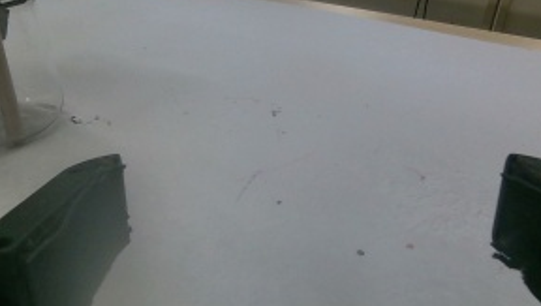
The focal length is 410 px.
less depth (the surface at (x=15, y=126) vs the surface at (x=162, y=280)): the surface at (x=162, y=280)
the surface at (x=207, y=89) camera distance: 302 millimetres
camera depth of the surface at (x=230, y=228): 187 millimetres
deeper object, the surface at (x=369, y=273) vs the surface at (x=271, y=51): the surface at (x=271, y=51)
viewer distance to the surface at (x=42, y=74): 236 millimetres
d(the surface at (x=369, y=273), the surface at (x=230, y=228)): 64 millimetres
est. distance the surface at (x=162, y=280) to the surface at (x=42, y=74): 150 millimetres
